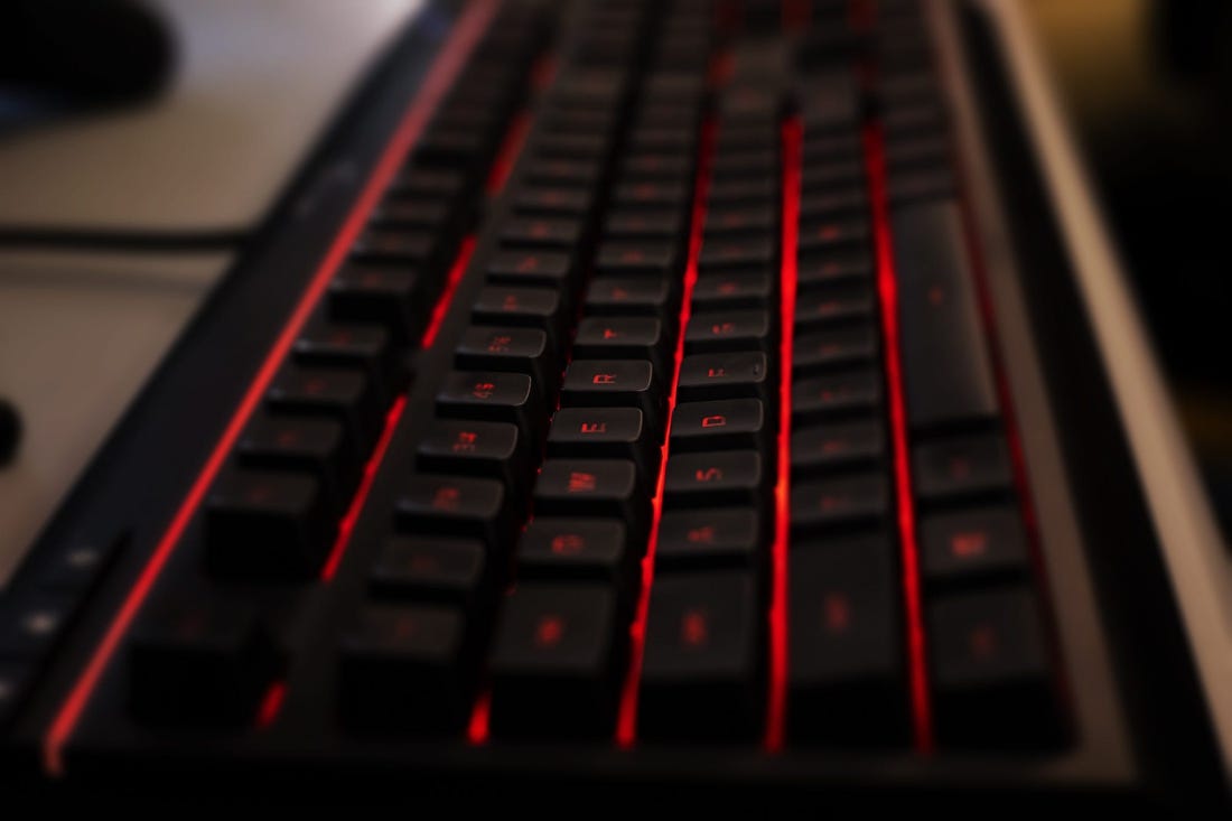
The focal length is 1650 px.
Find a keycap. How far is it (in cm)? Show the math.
Position in the image: (939, 319)
Edges: (924, 204), (953, 423)
Apparent size = sqrt((953 - 924)**2 + (423 - 204)**2) = 221 px
Physical size ~ 7.5 cm
Depth = focal length * physical size / apparent size = 1650 * 7.5 / 221 = 56.0 cm
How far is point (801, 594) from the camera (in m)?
0.463
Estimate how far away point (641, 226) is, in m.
0.619
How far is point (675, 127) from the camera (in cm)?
69.0
